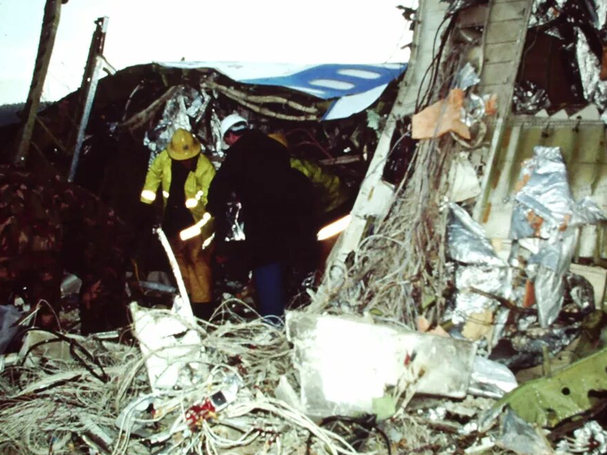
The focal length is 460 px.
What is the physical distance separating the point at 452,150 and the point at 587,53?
1417 millimetres

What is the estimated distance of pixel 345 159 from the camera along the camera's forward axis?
5.91 metres

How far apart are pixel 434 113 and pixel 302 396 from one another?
9.36 ft

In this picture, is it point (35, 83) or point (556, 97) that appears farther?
point (35, 83)

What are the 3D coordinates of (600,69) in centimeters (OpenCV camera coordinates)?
(258, -138, 408)

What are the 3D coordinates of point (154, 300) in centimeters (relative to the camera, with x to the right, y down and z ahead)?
(-185, 90, 572)

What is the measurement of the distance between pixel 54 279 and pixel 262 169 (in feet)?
7.14

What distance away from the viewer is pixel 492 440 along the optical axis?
306 cm

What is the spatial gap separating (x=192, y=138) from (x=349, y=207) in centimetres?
209

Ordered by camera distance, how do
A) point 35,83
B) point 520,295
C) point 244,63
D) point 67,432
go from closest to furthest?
point 67,432 → point 520,295 → point 35,83 → point 244,63

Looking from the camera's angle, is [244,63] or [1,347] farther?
[244,63]

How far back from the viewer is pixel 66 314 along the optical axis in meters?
4.78

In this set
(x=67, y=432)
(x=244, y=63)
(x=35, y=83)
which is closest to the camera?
(x=67, y=432)

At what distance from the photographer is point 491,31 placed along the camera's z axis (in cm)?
436

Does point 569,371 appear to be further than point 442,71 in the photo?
No

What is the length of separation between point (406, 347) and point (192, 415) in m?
1.48

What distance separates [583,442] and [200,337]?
2.75m

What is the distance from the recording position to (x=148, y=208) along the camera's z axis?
6.21m

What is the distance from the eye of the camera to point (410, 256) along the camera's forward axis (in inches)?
160

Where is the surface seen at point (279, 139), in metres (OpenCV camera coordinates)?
(-0.27, -0.97, 5.04)

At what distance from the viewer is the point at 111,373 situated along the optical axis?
11.9 ft

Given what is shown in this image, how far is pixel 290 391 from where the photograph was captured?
3216 mm

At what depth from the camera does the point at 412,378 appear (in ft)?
10.5
